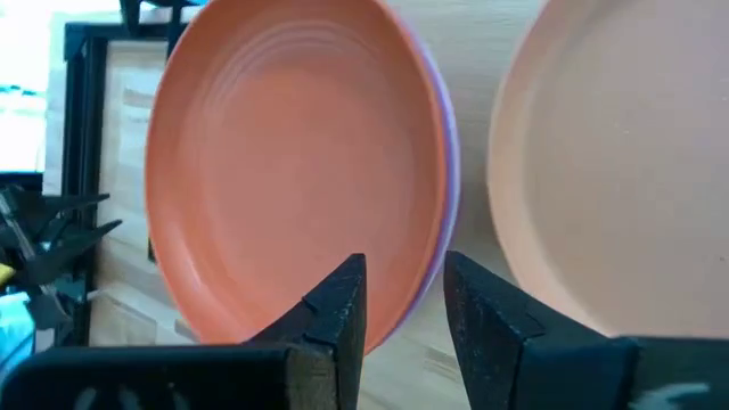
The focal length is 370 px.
peach plate (x, y): x=615, y=171
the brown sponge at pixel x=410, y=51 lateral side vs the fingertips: no brown sponge in view
